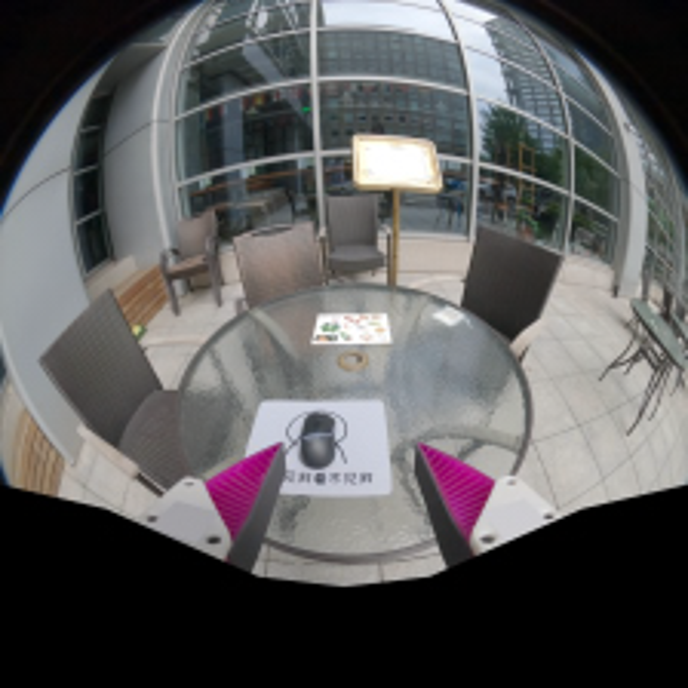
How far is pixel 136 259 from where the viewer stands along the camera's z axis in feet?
8.46

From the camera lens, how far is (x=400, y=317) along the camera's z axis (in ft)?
2.69

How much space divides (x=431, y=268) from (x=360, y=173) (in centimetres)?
221.6

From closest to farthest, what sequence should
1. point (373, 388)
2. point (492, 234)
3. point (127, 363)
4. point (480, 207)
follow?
point (373, 388), point (127, 363), point (492, 234), point (480, 207)

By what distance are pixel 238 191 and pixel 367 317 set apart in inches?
119.01

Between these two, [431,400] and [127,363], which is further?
[127,363]

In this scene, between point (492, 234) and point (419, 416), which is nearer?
point (419, 416)

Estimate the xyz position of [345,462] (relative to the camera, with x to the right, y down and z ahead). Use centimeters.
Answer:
(0.2, 21.0, 44.3)

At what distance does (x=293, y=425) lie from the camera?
0.51 m

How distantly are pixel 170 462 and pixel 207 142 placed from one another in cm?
354.4

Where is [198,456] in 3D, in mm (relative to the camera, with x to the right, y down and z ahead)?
(-295, 228, 448)

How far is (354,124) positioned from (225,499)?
332.6cm

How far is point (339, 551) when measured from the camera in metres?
0.31

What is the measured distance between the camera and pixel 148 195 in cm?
213.6

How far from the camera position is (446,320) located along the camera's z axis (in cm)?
79.5

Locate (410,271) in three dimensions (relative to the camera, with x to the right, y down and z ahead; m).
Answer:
(0.782, -0.853, 3.077)

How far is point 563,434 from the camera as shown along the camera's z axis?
1.16 m

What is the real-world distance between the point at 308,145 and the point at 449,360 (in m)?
2.97

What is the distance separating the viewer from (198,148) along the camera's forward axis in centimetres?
233.4

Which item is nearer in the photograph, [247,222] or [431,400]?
[431,400]

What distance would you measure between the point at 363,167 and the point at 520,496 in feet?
4.38

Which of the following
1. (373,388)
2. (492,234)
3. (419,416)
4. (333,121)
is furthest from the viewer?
(333,121)

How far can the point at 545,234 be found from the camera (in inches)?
113.01
